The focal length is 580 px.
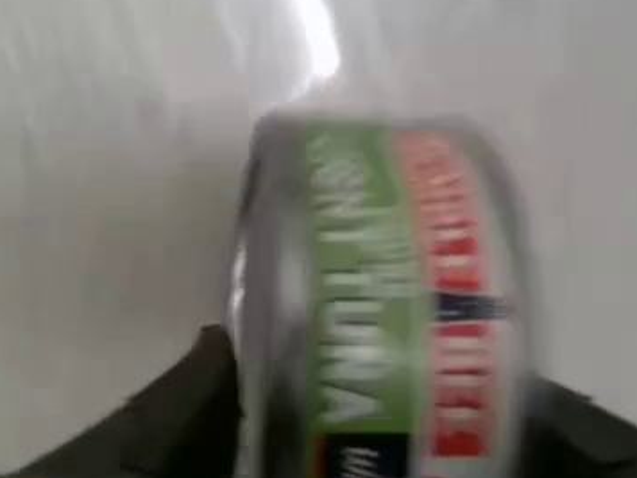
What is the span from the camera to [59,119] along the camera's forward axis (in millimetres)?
134

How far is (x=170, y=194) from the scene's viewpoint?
14.3 centimetres

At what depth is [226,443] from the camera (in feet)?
0.284

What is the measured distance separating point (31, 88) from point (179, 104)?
35mm

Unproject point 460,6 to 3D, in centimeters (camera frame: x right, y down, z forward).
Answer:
(3.7, -6.1, 15.4)

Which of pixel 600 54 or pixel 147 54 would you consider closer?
pixel 147 54

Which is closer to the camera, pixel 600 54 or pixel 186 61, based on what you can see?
pixel 186 61

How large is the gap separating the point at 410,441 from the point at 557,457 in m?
0.016

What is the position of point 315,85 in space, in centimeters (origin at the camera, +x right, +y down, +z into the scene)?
(-0.1, -3.9, 14.8)

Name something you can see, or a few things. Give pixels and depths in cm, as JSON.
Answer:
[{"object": "tuna can", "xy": [385, 342], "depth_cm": 7.2}, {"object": "labelled side wall", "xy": [423, 289], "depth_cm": 7.4}]

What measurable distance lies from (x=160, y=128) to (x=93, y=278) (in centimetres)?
4.1

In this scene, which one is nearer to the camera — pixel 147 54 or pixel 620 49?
pixel 147 54

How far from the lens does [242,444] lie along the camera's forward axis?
0.088 meters

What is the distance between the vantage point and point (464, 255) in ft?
0.254

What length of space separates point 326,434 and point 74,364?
98 millimetres

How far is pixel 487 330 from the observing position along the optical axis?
0.244 feet

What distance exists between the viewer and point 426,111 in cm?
15.6

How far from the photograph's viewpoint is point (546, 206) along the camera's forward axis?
170 millimetres
